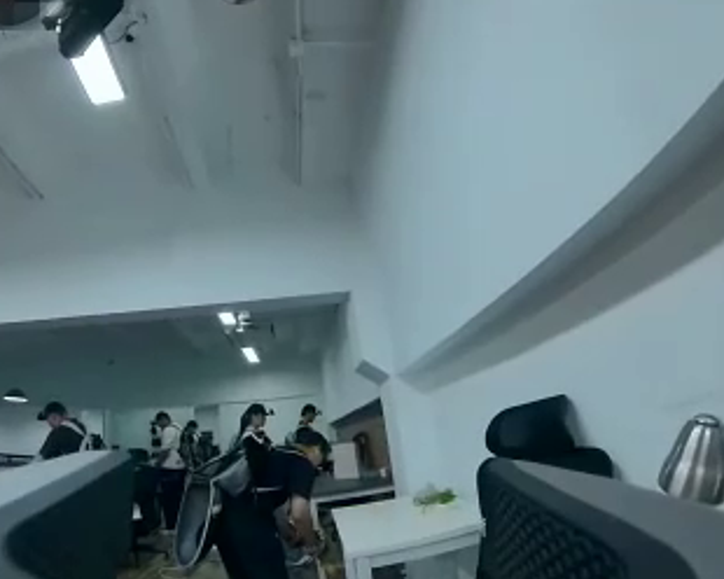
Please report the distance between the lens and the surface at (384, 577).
Around 221 cm
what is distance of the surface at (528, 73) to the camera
Around 80 cm
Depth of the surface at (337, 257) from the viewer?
Around 257 cm
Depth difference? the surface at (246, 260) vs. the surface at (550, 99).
Around 171 cm
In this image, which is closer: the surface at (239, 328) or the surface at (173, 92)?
The surface at (173, 92)
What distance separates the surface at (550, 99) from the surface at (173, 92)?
Around 214 cm
